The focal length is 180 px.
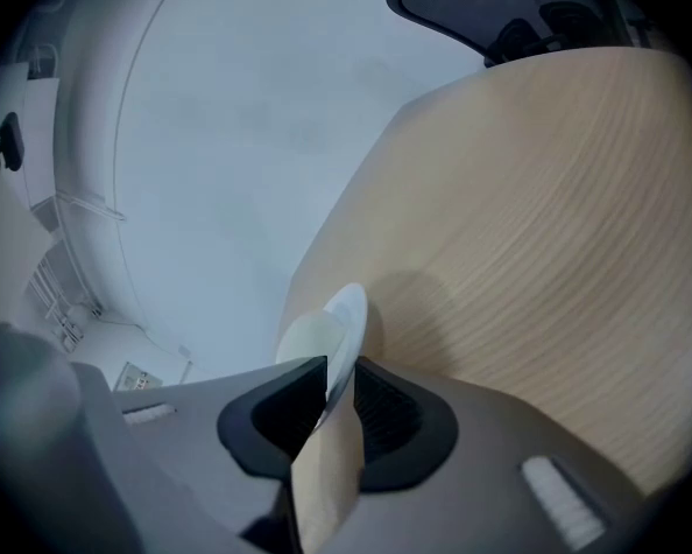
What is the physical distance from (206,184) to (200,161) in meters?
0.113

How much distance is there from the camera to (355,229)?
39.0 centimetres

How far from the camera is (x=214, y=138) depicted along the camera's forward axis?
20.50 inches

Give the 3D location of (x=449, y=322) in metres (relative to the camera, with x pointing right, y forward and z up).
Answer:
(0.082, 0.126, -0.036)

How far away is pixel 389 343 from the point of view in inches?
6.89

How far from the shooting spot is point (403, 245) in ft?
0.711

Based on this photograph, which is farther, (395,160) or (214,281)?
(214,281)

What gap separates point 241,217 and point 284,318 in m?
0.533

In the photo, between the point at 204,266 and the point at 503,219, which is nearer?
the point at 503,219

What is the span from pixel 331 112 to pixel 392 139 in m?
0.295

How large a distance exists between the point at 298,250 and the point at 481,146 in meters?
0.844

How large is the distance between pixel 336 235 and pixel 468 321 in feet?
1.454

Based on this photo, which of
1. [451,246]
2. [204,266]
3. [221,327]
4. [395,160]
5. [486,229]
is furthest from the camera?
[221,327]

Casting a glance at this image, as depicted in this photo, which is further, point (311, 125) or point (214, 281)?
point (214, 281)

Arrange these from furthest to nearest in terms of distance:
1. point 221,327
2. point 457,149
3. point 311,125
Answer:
point 221,327 > point 311,125 > point 457,149

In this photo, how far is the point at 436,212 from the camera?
18.3 cm

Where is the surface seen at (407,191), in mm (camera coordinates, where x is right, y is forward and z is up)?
(98, 256, 135)

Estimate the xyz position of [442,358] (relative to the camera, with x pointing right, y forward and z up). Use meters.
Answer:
(0.074, 0.119, -0.063)

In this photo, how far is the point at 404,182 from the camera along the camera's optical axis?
0.900ft

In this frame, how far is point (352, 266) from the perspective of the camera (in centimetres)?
32.9

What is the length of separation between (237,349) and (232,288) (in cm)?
95.5

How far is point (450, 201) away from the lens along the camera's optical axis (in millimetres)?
169

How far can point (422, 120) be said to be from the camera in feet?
0.983
